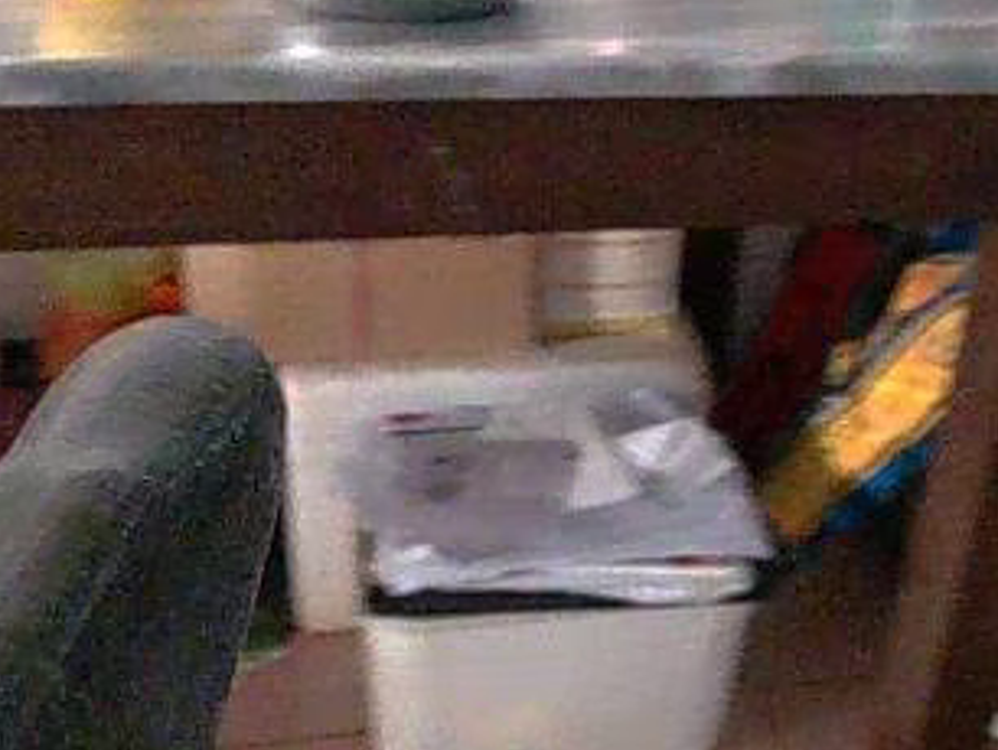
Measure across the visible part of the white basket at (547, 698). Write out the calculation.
Actual size ≈ 29.6 cm
Opposite edges: (369, 703), (727, 693)
Size in pixels = √((727 - 369)² + (703 - 693)²) = 358 px
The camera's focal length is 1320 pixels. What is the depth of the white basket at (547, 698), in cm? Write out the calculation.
Depth = focal length × actual size / size in pixels = 1320 × 29.6 / 358 = 109.1 cm
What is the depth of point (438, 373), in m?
1.143
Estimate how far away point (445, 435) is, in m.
1.117
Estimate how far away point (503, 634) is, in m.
1.011
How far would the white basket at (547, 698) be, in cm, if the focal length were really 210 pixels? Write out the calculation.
Depth = focal length × actual size / size in pixels = 210 × 29.6 / 358 = 17.4 cm
